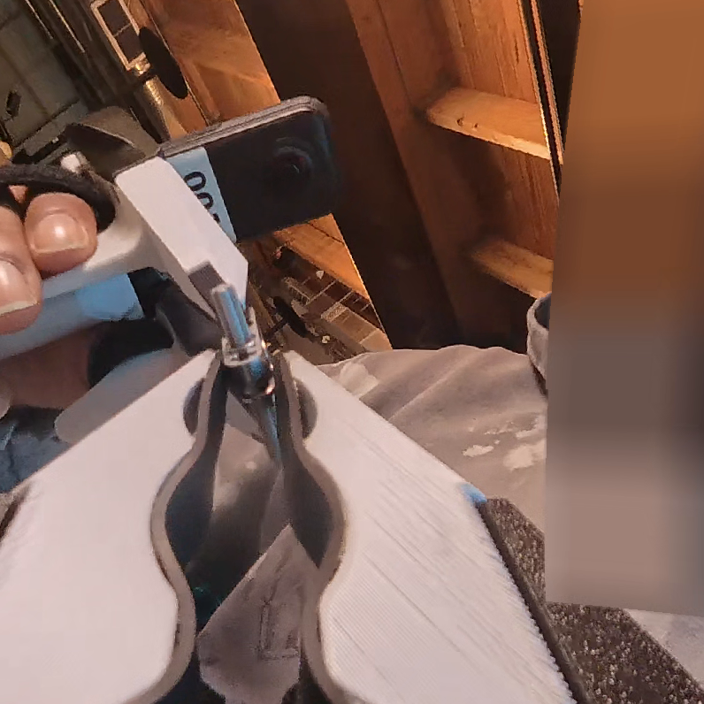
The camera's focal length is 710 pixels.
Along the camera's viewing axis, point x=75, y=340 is 222 millimeters out.
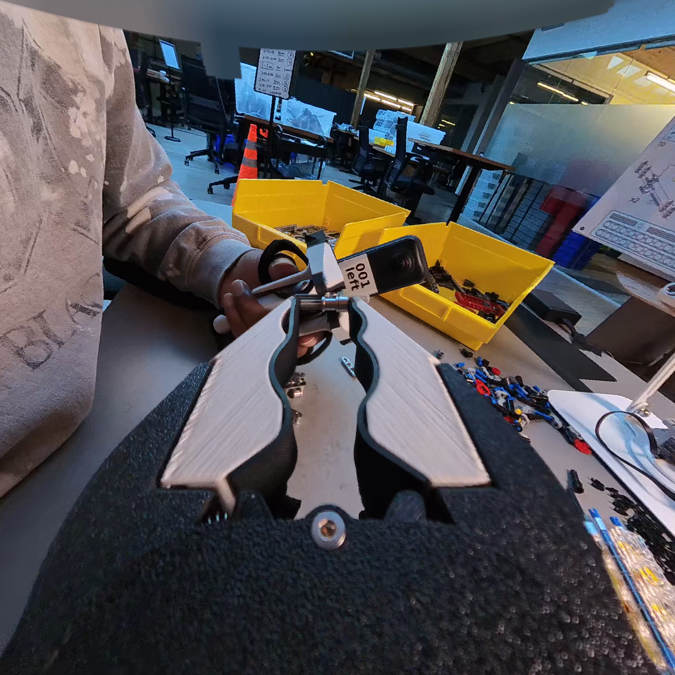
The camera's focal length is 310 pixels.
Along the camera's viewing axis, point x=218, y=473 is 64 millimeters out.
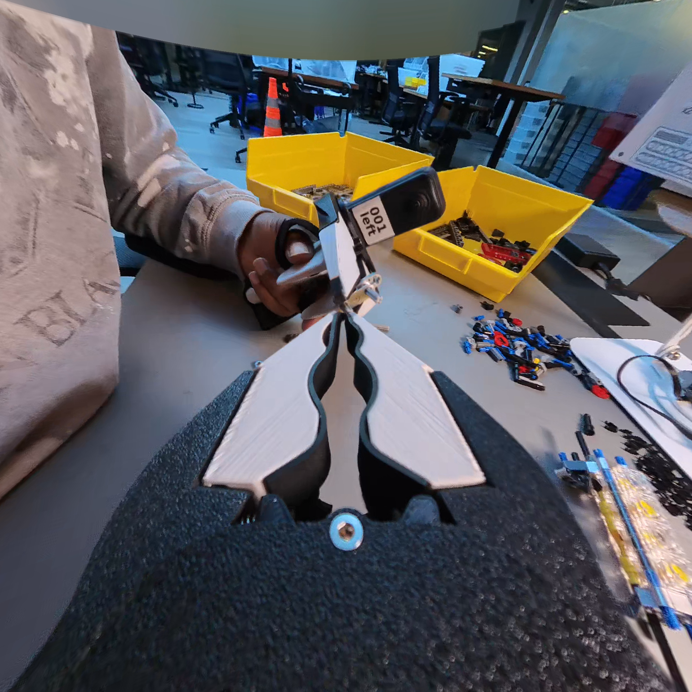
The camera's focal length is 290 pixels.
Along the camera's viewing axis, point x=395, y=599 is 44 millimeters out.
